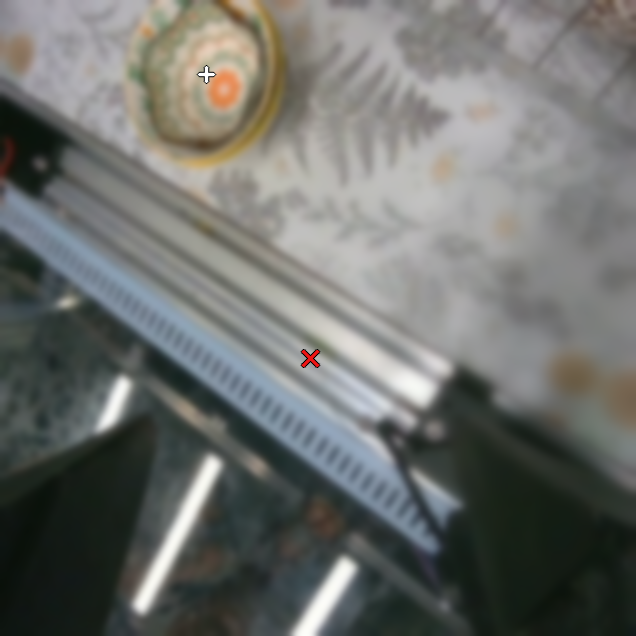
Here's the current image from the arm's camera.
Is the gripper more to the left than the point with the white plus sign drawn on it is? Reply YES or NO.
NO.
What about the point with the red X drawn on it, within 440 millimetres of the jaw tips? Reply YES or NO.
YES.
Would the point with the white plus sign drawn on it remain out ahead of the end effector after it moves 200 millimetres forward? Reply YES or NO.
YES.
